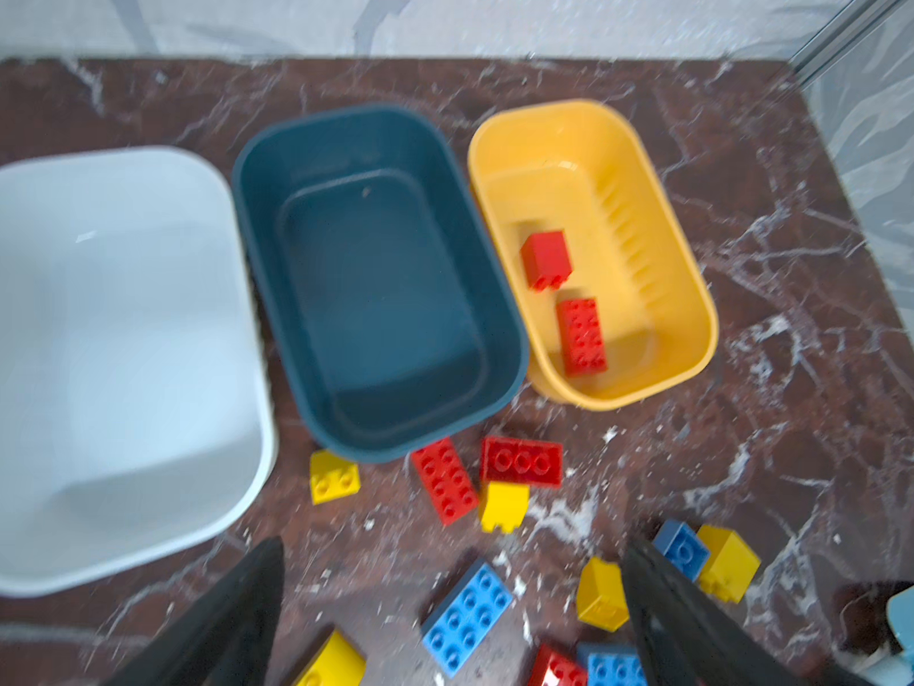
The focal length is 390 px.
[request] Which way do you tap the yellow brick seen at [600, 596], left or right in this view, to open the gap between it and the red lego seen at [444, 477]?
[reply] right
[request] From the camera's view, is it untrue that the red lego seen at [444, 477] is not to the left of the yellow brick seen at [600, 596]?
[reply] yes
